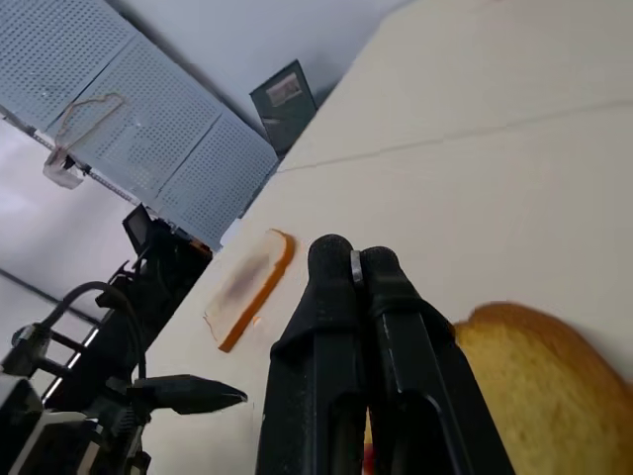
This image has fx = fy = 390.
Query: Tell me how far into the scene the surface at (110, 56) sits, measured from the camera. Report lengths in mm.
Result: 1273 mm
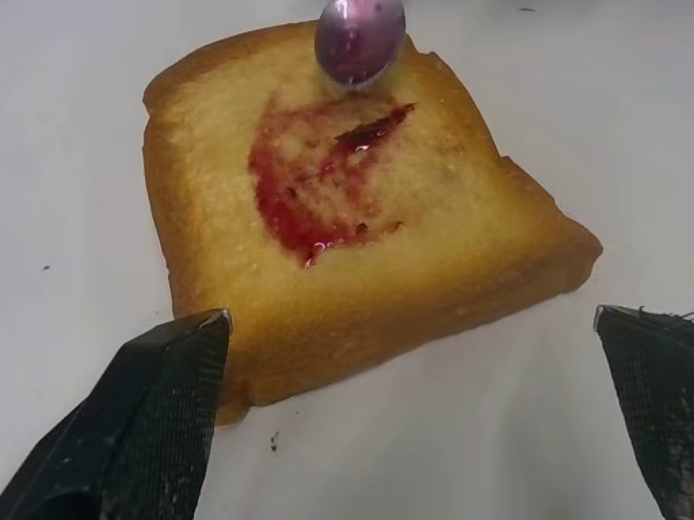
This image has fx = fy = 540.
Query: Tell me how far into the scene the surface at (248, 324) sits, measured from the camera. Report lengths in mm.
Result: 132 mm
